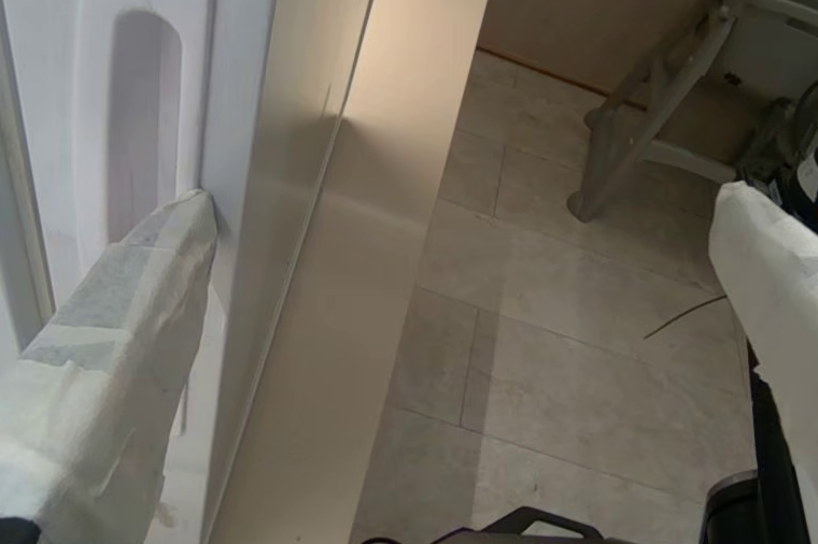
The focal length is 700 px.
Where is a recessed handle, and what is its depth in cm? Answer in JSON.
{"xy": [140, 110], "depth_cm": 13.1}
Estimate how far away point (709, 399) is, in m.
1.55
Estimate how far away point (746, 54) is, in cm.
151.6
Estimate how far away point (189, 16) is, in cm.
11.6
